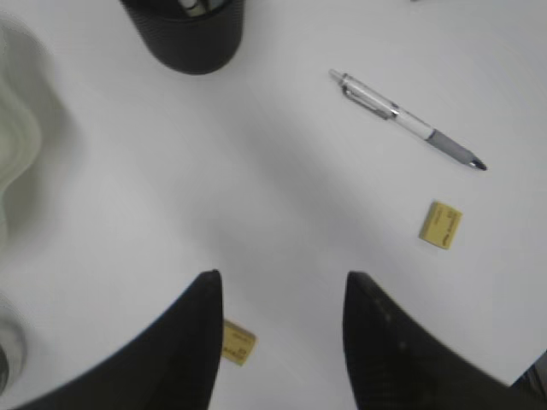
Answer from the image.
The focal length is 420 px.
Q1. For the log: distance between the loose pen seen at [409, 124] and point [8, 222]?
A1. My estimate is 0.308 meters.

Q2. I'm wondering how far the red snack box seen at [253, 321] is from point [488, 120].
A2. I don't see any red snack box in this image.

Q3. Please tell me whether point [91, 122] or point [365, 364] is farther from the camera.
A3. point [91, 122]

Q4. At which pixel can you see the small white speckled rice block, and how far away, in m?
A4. I'd need a view that shows the small white speckled rice block, and this one doesn't.

